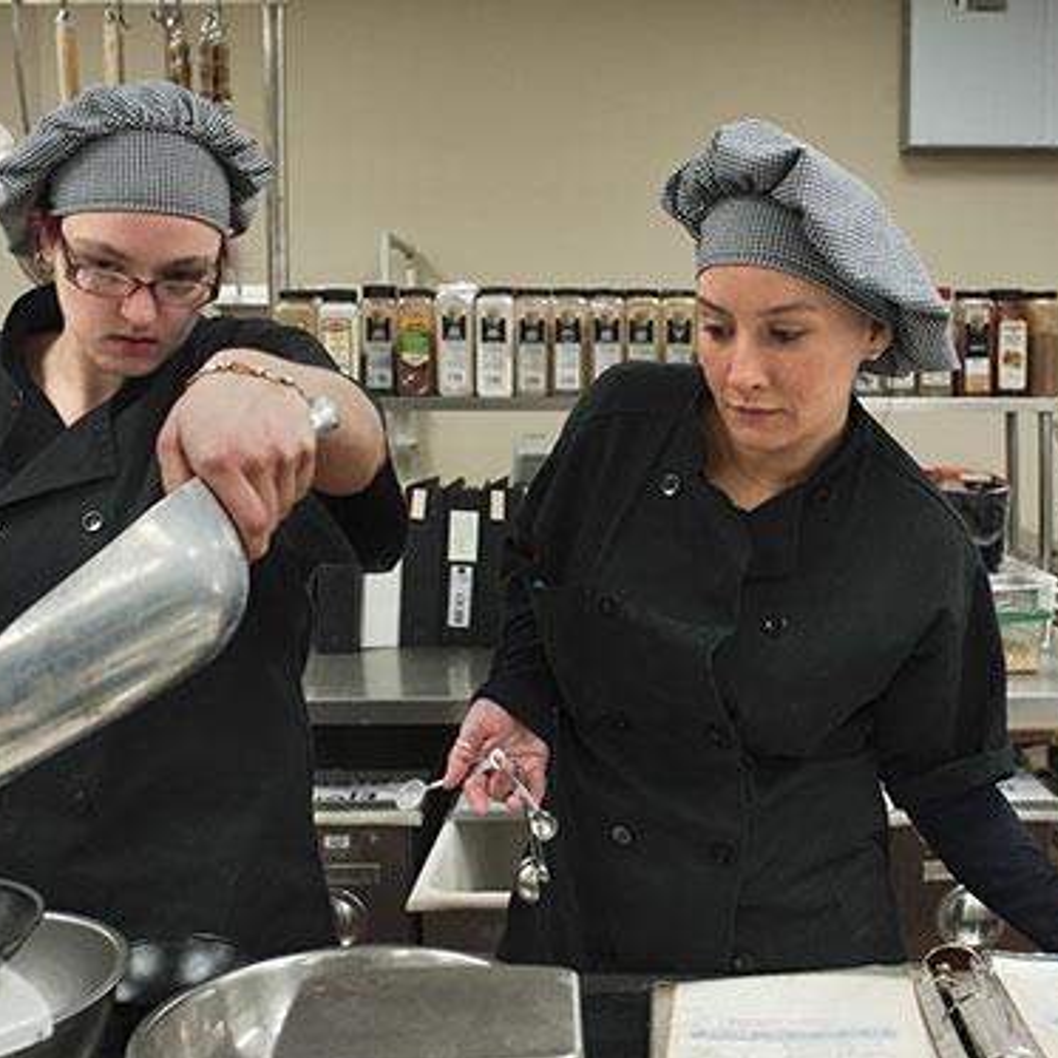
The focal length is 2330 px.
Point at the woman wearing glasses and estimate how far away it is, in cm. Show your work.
Location: (83, 483)
Edges: (100, 917), (143, 83)
Size in the image = √((143 − 100)² + (917 − 83)²) = 835 px
Real size ≈ 72.9 cm
Depth = focal length × real size ÷ size in the image = 2330 × 72.9 ÷ 835 = 203.4 cm
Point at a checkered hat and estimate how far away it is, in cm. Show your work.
Location: (809, 234)
Edges: (699, 154), (954, 350)
Size in the image = √((954 − 699)² + (350 − 154)²) = 322 px
Real size ≈ 28.2 cm
Depth = focal length × real size ÷ size in the image = 2330 × 28.2 ÷ 322 = 204.1 cm
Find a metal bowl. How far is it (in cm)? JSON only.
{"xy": [72, 1005], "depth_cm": 159.2}
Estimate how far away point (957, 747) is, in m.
2.146
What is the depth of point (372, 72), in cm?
534.5
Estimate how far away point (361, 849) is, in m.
3.303
